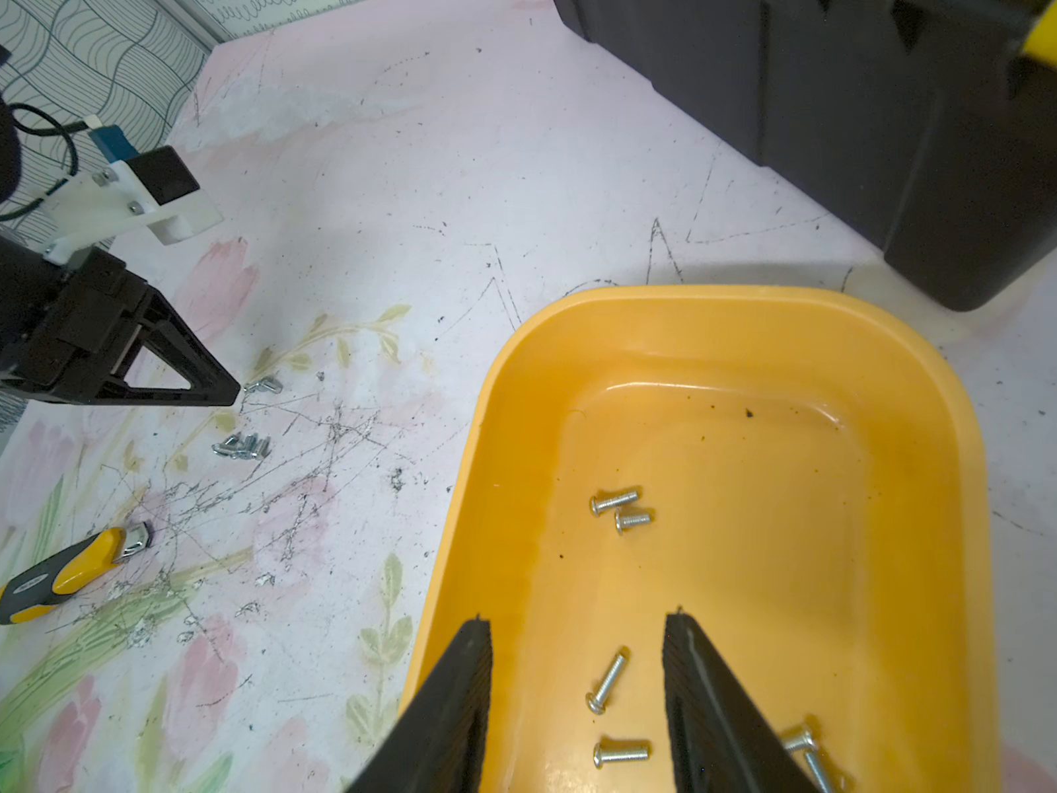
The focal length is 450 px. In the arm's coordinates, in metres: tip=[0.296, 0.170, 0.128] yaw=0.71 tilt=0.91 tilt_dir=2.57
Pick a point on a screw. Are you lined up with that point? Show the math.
Screw: pixel (598, 695)
Spot straight below the gripper: (664, 616)
Offset right in the image ≈ -0.029 m
Offset up in the image ≈ -0.029 m
Image right, in the arm's axes = (cos(yaw), sin(yaw)) = (cos(0.71), sin(0.71)) = (0.758, 0.652)
Image up, in the arm's axes = (-sin(yaw), cos(yaw)) = (-0.652, 0.758)
Move = offset right · image right + offset up · image up = -0.029 · (0.758, 0.652) + (-0.029) · (-0.652, 0.758) = (-0.003, -0.041) m
Goal = tip + move = (0.296, 0.170) + (-0.003, -0.041) = (0.293, 0.129) m
Distance to move = √((-0.003)² + (-0.041)²) = 0.041 m
Lined up (within 0.02 m)? 0.041 ≥ 0.02, so no
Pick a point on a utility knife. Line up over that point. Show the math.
Utility knife: pixel (96, 549)
Spot straight below the gripper: (664, 616)
Offset right in the image ≈ -0.422 m
Offset up in the image ≈ 0.031 m
Image right, in the arm's axes = (cos(yaw), sin(yaw)) = (cos(0.71), sin(0.71)) = (0.758, 0.652)
Image up, in the arm's axes = (-sin(yaw), cos(yaw)) = (-0.652, 0.758)
Move = offset right · image right + offset up · image up = -0.422 · (0.758, 0.652) + 0.031 · (-0.652, 0.758) = (-0.340, -0.252) m
Goal = tip + move = (0.296, 0.170) + (-0.340, -0.252) = (-0.044, -0.082) m
Distance to move = √((-0.340)² + (-0.252)²) = 0.423 m
Lined up before moving (within 0.02 m)? 0.423 ≥ 0.02, so no
